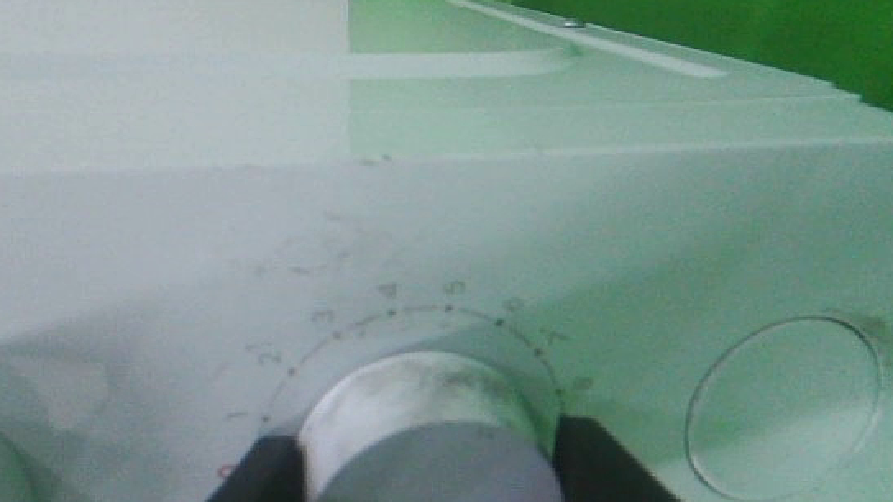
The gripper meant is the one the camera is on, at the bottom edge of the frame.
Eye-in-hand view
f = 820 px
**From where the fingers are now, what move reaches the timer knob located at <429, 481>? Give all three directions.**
2 mm right, 10 mm up and 11 mm back to get there.

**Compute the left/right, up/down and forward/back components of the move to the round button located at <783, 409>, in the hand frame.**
It needs 60 mm right, 6 mm up and 14 mm forward.

